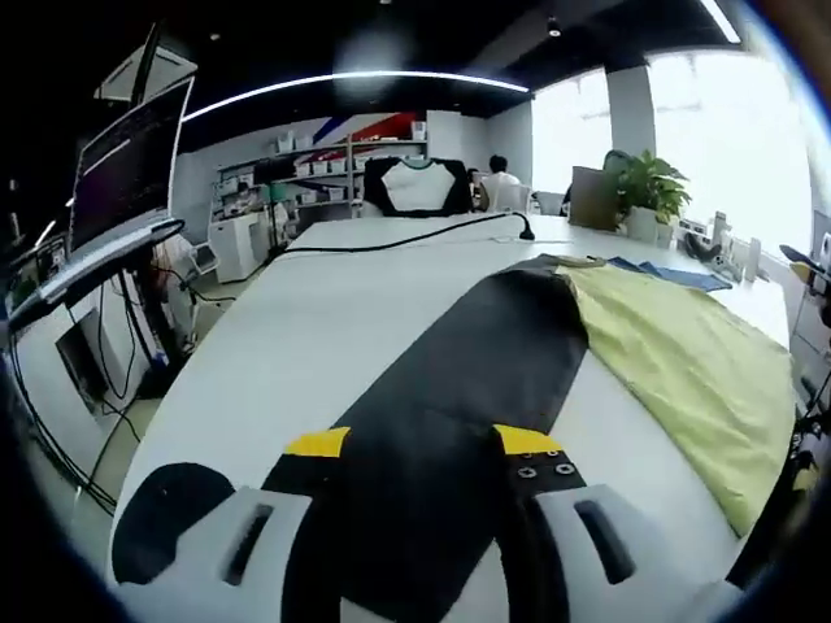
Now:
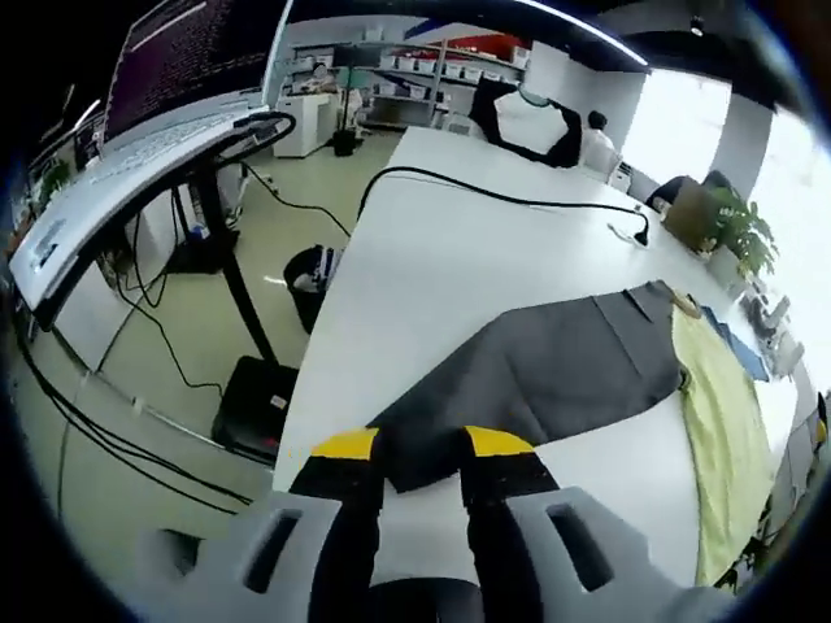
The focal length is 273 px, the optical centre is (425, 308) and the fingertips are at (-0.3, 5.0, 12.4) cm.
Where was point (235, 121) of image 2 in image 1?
[153, 227]
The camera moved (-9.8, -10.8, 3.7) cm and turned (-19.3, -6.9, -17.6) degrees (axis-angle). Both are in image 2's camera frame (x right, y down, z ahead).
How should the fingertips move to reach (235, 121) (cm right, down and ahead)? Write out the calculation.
Match in image 1: (153, 227)
Lens distortion: too large to triangulate
Depth by eye ≈ 13.7 cm
Right of the camera ≈ -15.0 cm
Down from the camera ≈ -14.7 cm
Offset = (right, down, depth) − fingertips = (-15.0, -14.7, 13.7) − (-0.3, 5.0, 12.4) = (-14.7, -19.7, 1.3) cm
Between the fingers? no
